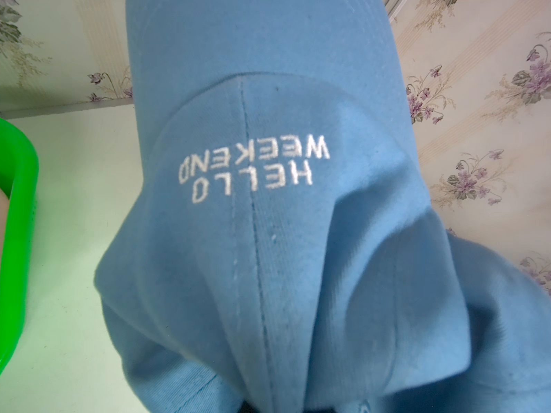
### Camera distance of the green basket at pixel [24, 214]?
24.1cm.

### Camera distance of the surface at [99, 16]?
32.5cm.

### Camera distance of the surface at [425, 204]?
8.9cm.

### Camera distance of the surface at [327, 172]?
7.2cm.

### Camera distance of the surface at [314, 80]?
8.7cm.

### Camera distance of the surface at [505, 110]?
42.7cm.

